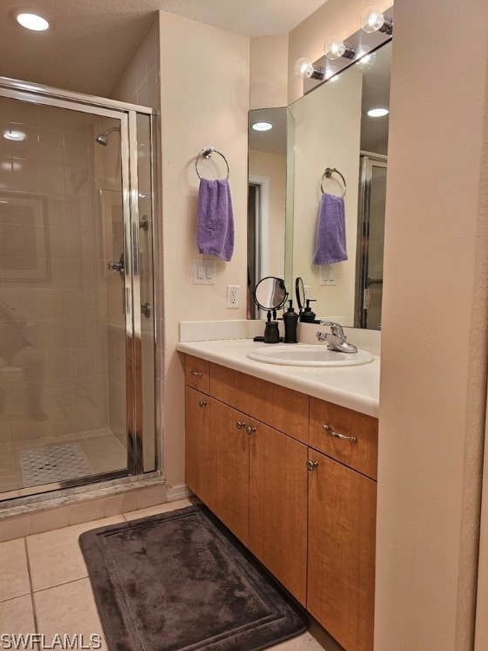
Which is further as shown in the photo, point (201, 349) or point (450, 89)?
point (201, 349)

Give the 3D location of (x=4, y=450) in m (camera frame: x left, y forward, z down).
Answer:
(1.40, 2.54, 0.73)

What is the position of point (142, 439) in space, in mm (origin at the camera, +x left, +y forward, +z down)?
(539, 2314, 604)

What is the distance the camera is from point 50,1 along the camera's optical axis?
6.58ft

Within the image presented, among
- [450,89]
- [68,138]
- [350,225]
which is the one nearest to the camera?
[450,89]

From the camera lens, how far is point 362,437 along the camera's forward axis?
3.58 ft

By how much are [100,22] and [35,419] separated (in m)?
2.30

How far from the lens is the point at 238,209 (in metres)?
2.37

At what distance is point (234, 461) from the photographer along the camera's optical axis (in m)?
1.75

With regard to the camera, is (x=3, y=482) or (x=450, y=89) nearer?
(x=450, y=89)

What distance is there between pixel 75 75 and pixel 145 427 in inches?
89.3

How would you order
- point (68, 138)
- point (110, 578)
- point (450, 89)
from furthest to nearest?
point (68, 138)
point (110, 578)
point (450, 89)

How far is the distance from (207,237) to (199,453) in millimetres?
1059

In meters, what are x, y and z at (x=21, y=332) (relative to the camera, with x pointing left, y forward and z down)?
(1.41, 2.75, 0.04)

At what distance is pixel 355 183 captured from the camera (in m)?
1.90

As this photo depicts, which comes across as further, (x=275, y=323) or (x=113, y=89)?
(x=113, y=89)

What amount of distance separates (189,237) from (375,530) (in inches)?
64.1

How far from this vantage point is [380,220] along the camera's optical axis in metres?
1.80

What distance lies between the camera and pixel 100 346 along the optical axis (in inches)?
110

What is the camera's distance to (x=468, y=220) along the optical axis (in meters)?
0.71

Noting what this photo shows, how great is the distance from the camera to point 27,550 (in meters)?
1.83

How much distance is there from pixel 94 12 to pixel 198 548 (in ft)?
8.25

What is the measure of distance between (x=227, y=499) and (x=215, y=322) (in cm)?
91
